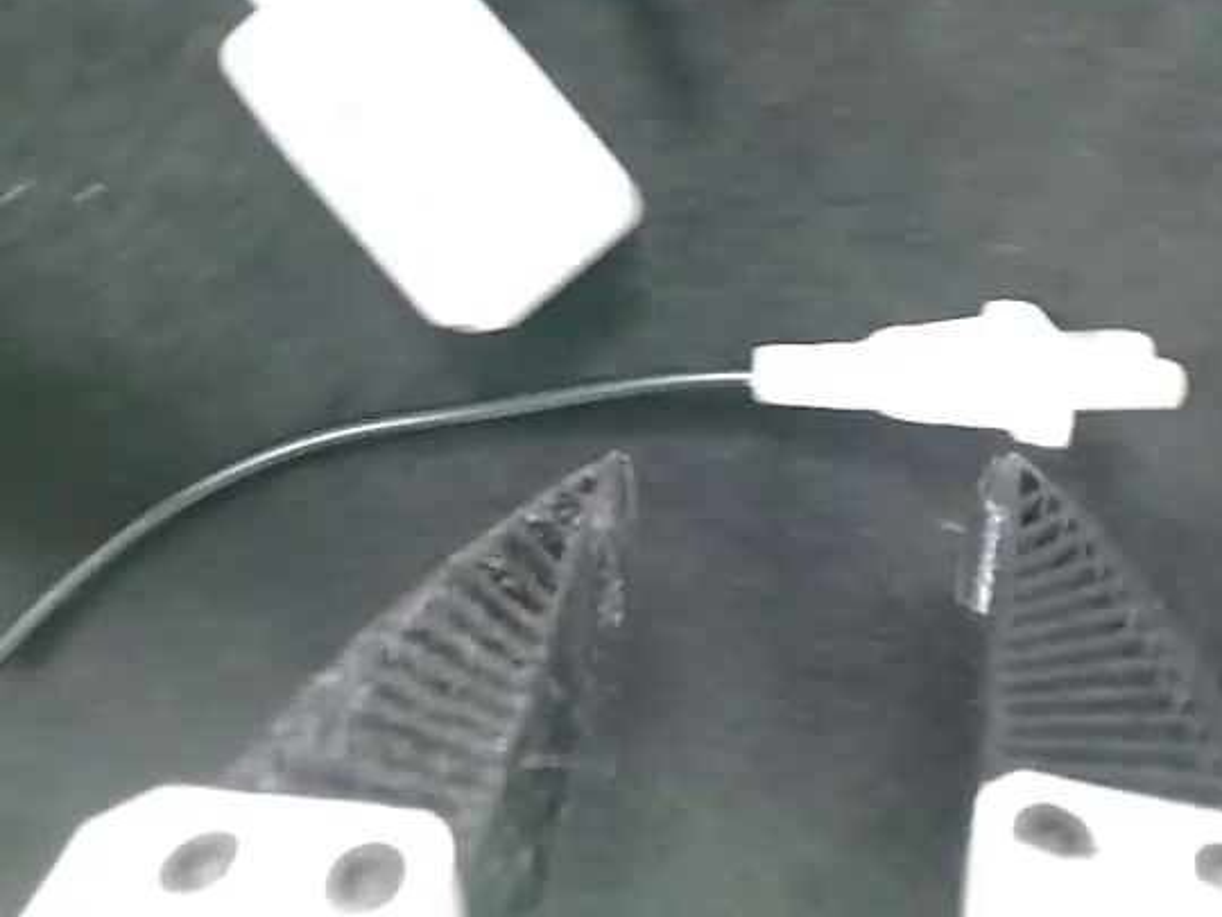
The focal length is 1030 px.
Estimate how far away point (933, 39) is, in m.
0.150
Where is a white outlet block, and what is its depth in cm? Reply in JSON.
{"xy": [428, 125], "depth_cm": 13.4}
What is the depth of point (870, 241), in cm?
15.2
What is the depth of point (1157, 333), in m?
0.152
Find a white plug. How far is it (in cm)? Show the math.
Position in the image: (965, 374)
Edges: (827, 342), (1184, 398)
Span in pixels = sqrt((1184 - 827)^2 + (398 - 342)^2) = 361 px
Physical span: about 5.2 cm
Depth = focal length * physical span / span in pixels = 1030 * 5.2 / 361 = 14.8 cm
